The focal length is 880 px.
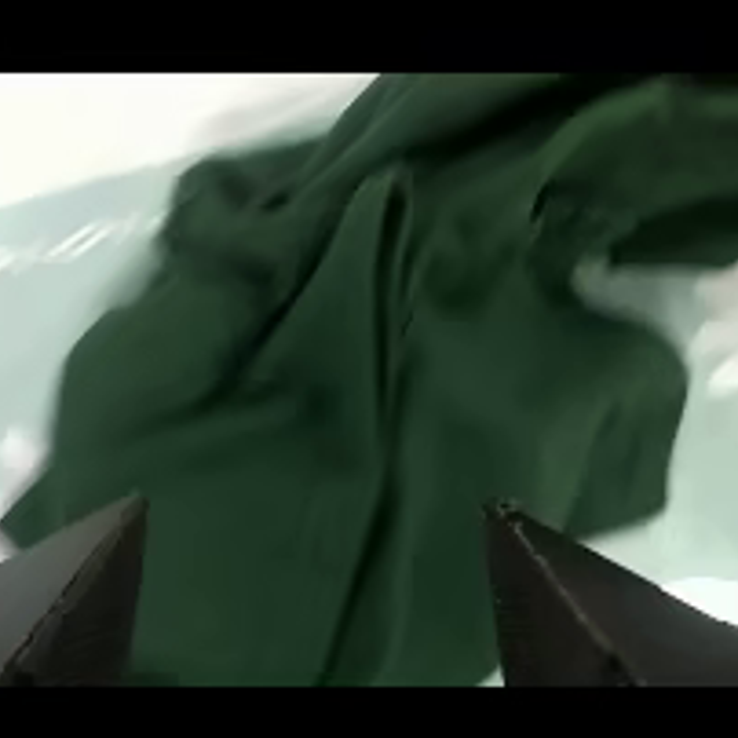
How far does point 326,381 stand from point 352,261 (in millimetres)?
46

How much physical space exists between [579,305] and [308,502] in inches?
5.38

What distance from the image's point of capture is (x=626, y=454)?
0.37 metres

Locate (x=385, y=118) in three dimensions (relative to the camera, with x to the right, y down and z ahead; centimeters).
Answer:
(0.6, -9.0, 31.7)

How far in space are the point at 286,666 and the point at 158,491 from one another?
0.08m

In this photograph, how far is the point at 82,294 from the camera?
30.3 cm

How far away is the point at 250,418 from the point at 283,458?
2.0 cm

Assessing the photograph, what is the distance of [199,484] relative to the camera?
0.32 m

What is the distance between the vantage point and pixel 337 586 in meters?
0.33

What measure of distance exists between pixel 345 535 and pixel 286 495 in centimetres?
2.7

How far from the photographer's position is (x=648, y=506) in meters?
0.38

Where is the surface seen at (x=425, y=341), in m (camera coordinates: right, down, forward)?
(0.022, -0.010, 0.337)

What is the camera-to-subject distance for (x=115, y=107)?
0.31 meters

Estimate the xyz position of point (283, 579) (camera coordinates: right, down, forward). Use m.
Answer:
(-0.032, 0.079, 0.327)

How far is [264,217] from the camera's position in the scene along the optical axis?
0.32 metres

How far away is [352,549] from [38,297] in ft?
0.48

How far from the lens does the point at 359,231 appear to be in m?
0.32

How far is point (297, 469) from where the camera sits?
1.082 ft
